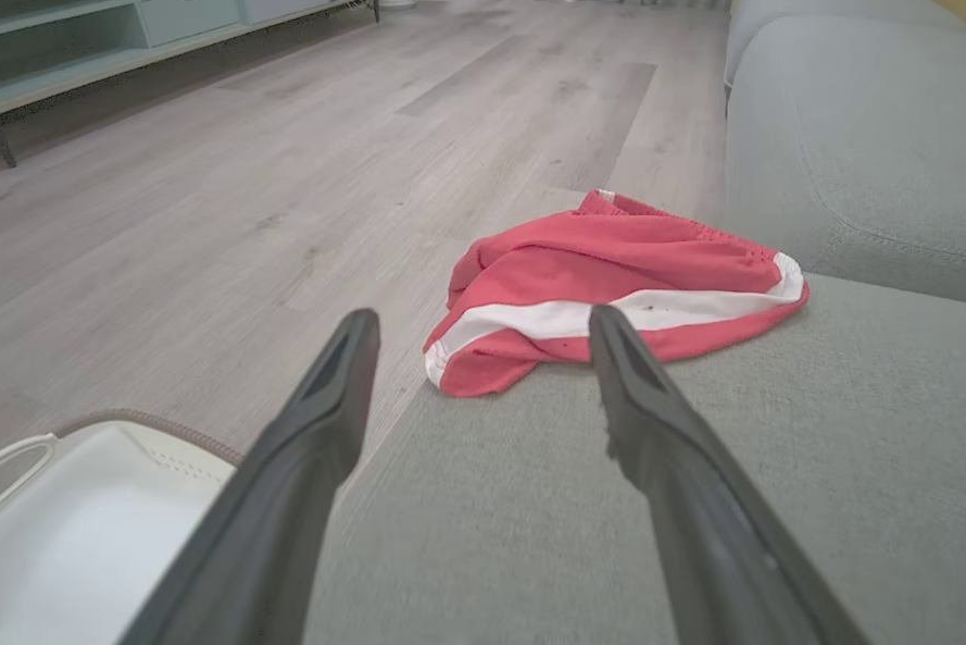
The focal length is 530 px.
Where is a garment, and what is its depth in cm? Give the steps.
Position in the image: (610, 287)
Endpoints: (446, 309), (775, 250)
Size in the image = sqrt((775 - 446)^2 + (309 - 250)^2) = 334 px
Actual size: about 22.9 cm
Distance = focal length * actual size / size in the image = 530 * 22.9 / 334 = 36.3 cm
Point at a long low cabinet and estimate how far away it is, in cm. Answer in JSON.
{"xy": [57, 2], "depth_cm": 152.1}
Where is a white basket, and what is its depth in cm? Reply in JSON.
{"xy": [67, 536], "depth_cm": 50.4}
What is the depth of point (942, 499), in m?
0.231
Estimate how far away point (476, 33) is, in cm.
262.6
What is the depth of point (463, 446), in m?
0.282
